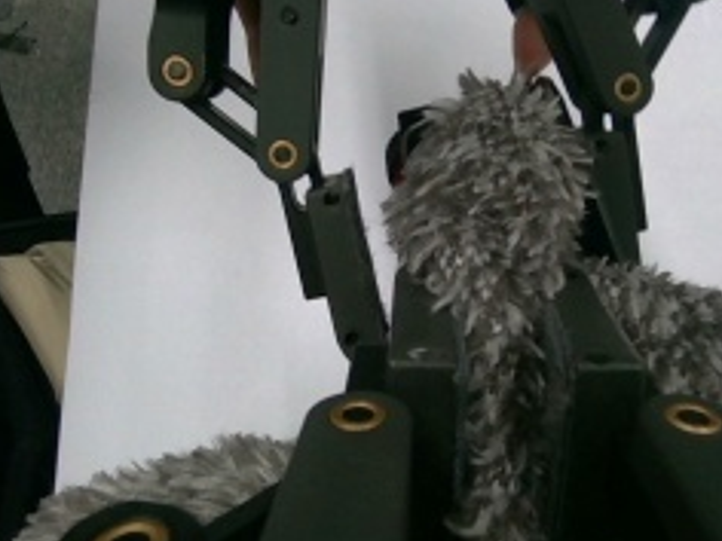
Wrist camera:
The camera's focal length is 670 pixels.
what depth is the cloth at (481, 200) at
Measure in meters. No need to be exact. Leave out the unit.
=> 0.09
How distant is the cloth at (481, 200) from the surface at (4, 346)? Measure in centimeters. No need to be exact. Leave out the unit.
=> 33
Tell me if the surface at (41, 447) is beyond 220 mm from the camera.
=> Yes.
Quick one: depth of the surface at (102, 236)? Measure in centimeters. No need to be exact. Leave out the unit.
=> 29
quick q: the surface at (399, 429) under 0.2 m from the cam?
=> Yes.
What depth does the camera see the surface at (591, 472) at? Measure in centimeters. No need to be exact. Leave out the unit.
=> 8
